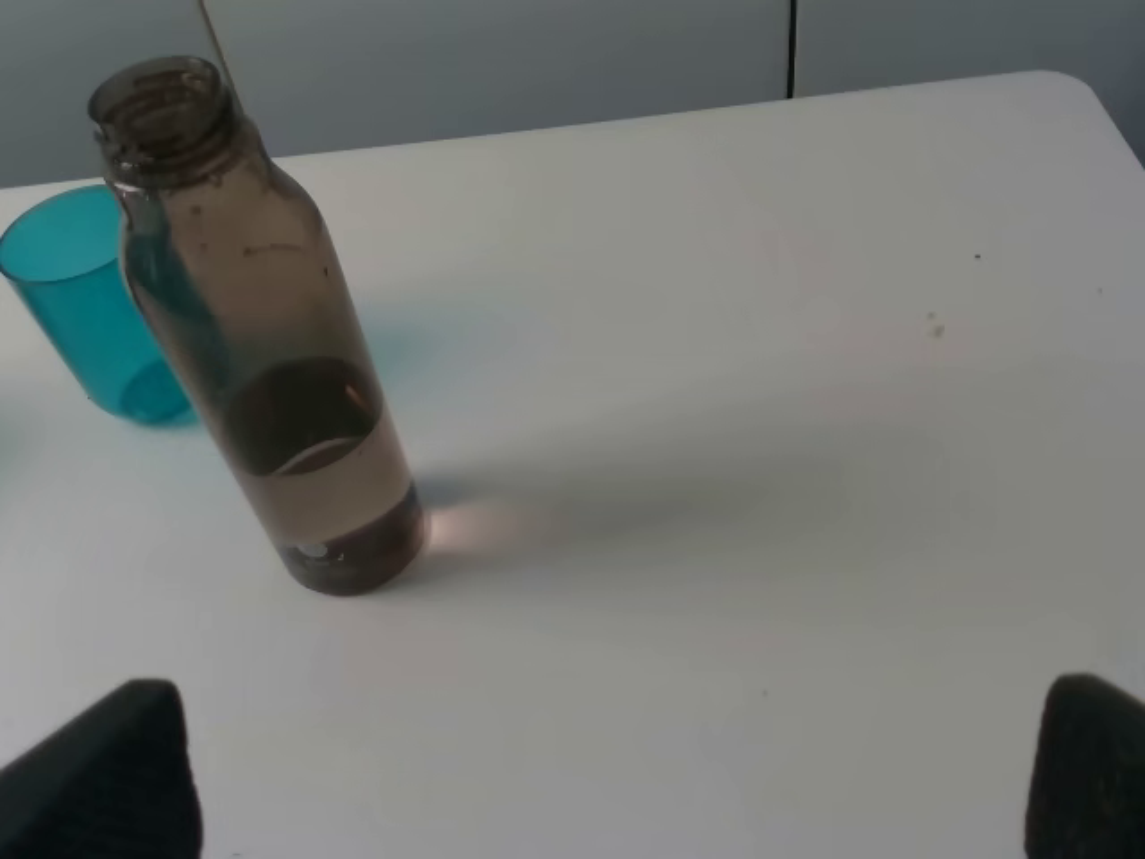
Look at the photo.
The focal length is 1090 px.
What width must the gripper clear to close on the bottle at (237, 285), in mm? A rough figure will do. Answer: 59 millimetres.
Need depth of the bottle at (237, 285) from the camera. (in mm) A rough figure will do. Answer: 320 millimetres.
